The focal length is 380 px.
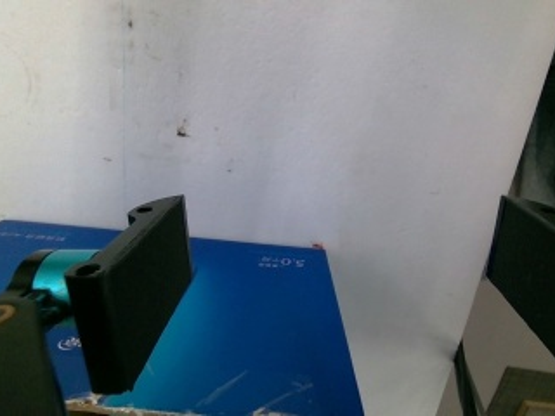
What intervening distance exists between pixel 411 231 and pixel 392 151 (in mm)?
70

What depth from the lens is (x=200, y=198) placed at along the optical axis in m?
0.29

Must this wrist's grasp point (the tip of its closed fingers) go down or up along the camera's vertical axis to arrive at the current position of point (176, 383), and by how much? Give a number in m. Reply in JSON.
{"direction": "down", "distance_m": 0.065}

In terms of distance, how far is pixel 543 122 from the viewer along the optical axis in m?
0.41

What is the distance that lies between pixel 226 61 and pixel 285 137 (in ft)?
0.21

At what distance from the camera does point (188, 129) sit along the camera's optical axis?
276 mm

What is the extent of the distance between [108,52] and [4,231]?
144 millimetres

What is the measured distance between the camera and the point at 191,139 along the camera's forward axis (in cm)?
27.8

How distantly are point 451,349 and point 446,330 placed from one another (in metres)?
0.02

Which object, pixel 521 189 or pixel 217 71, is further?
pixel 521 189

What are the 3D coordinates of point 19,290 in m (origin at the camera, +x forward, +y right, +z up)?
(0.076, -0.049, -0.016)

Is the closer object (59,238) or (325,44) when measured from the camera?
(325,44)

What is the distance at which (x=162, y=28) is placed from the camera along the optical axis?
0.25 metres

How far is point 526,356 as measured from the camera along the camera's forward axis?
1214 millimetres

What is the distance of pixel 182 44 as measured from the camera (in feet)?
0.84

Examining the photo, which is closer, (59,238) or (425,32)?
(425,32)

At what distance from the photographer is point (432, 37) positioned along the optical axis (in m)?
0.25

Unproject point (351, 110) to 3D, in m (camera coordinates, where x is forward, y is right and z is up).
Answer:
(0.270, 0.054, 0.071)

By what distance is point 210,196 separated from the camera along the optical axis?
0.961 feet

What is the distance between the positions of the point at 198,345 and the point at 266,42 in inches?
7.68

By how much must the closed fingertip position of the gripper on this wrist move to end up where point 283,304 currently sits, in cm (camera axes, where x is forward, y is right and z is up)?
(11.2, -1.5, -5.0)

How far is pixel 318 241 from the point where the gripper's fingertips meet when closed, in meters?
0.19

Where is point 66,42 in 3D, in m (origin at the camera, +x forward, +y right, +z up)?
(0.258, -0.138, 0.109)

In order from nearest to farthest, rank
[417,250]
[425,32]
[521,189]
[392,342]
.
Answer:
[425,32]
[417,250]
[392,342]
[521,189]

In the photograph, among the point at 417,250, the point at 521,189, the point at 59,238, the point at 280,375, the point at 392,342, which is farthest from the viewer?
the point at 521,189

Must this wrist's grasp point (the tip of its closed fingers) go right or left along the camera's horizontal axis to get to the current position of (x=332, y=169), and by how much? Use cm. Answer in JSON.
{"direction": "right", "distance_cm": 2.3}

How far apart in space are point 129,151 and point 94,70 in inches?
2.27
